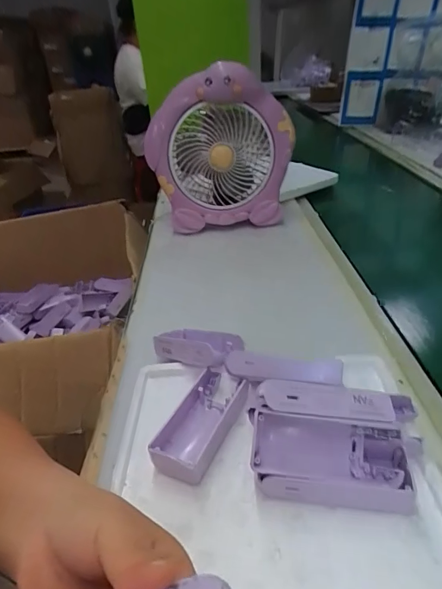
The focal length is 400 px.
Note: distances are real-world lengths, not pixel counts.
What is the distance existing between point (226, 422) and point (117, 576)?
0.196m

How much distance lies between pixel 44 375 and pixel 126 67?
75.60 inches

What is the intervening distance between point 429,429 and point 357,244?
161.2 cm

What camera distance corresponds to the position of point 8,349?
20.63 inches

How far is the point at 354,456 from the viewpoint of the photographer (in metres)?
0.308

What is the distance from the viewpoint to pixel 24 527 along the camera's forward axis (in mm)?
224

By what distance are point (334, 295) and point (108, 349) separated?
32.8 centimetres

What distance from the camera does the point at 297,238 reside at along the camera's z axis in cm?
69.4

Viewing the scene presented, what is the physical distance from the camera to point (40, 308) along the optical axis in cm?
94.3

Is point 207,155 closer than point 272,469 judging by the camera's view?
No

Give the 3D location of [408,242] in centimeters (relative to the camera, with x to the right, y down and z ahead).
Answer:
(79.5, -22.0, 171.2)

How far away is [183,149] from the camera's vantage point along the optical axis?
740 mm

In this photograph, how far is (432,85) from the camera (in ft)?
4.012

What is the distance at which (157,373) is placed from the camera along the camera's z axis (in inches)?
16.70

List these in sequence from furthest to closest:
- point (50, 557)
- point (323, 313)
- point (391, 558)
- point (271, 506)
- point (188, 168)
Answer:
point (188, 168), point (323, 313), point (271, 506), point (391, 558), point (50, 557)

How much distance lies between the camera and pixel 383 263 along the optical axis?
73.69 inches

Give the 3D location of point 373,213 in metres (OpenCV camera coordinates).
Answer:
(0.620, -0.327, 1.635)

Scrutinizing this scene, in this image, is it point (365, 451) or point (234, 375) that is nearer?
point (365, 451)

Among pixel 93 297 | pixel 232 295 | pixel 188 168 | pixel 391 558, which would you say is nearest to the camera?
pixel 391 558

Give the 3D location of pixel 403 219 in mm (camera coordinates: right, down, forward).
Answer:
(720, -297, 1592)

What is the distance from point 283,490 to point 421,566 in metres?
0.097

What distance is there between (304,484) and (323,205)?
855 millimetres

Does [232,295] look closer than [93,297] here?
Yes
